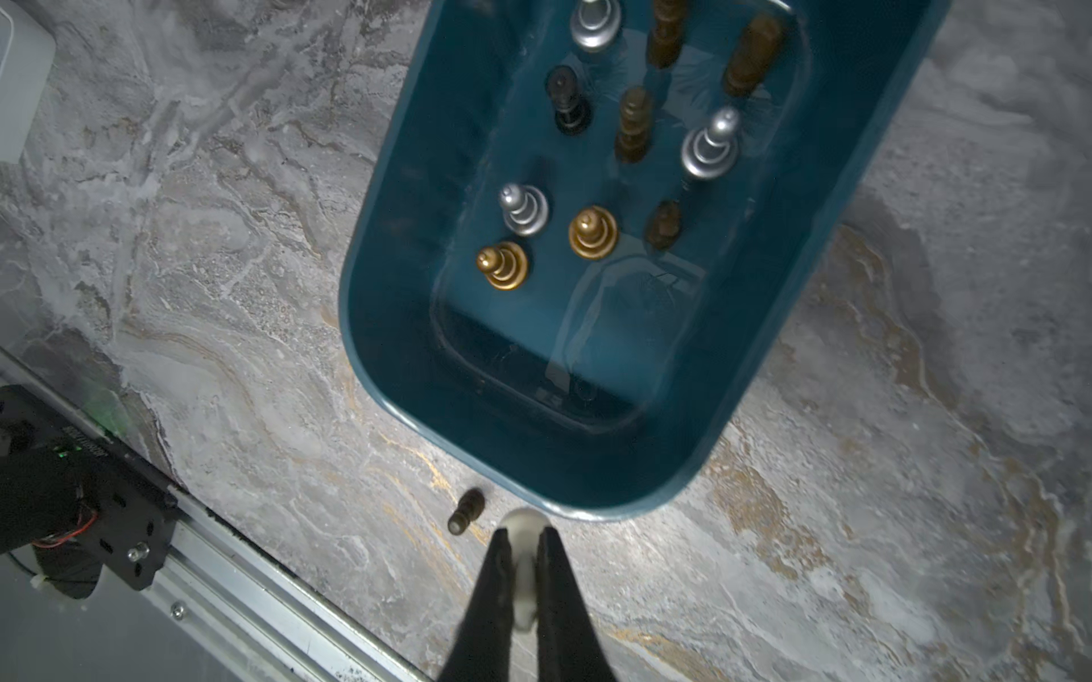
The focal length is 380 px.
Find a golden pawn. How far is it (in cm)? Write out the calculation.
Location: (593, 228)
Endpoints: (575, 252), (612, 215)
Size in pixels = √((612 − 575)² + (252 − 215)²) = 52 px
Actual size ≈ 2.5 cm
Depth = focal length × actual size / size in pixels = 380 × 2.5 / 52 = 18.3 cm
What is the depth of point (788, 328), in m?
0.19
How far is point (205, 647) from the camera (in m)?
0.28
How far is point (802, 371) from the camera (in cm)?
18.7
